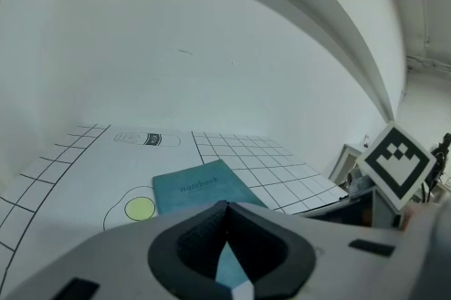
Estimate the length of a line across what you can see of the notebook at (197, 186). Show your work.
True size ≈ 16.0 cm
Edge pixels: (152, 190), (243, 183)
Size in the image = sqrt((243 - 152)^2 + (190 - 183)^2) = 91 px
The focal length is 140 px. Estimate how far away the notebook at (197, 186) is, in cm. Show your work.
Distance from the camera = focal length * true size / size in the image = 140 * 16.0 / 91 = 24.6 cm
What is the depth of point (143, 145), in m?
0.351
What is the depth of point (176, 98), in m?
0.467
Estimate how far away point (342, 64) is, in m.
0.731
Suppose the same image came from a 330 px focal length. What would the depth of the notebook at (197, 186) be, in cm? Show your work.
Distance from the camera = focal length * true size / size in the image = 330 * 16.0 / 91 = 58.0 cm
